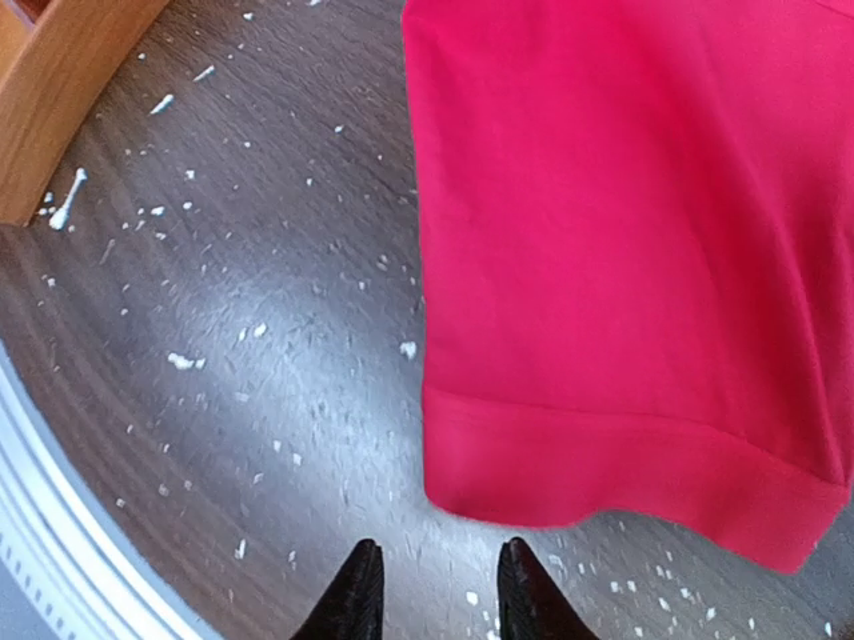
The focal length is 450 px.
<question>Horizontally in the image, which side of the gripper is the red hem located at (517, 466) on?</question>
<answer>right</answer>
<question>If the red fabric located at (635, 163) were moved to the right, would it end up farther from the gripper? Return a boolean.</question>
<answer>true</answer>
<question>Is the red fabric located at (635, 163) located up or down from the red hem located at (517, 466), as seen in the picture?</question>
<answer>up</answer>
